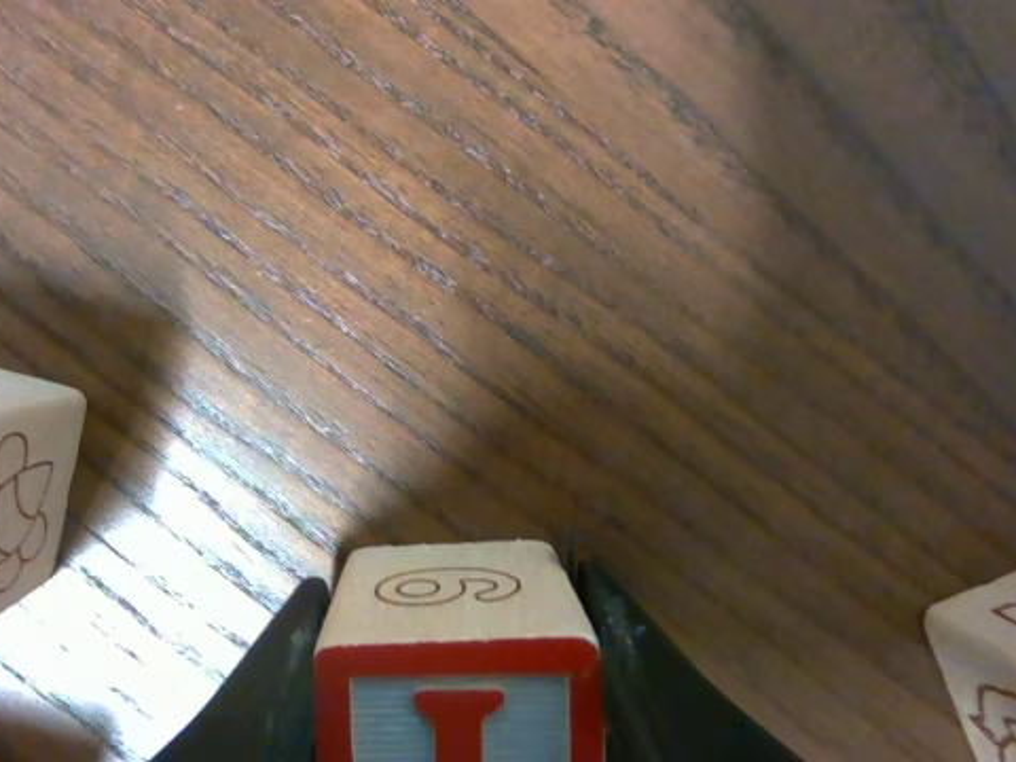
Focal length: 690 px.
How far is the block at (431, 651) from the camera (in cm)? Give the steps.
Physical size ≈ 2.9 cm
Edge pixels: (316, 651), (597, 651)
Apparent size = 597 - 316 = 281 px
Distance = focal length · physical size / apparent size = 690 · 2.9 / 281 = 7.1 cm
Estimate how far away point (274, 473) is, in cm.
9.8
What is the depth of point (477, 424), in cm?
9.7
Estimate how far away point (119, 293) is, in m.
0.10
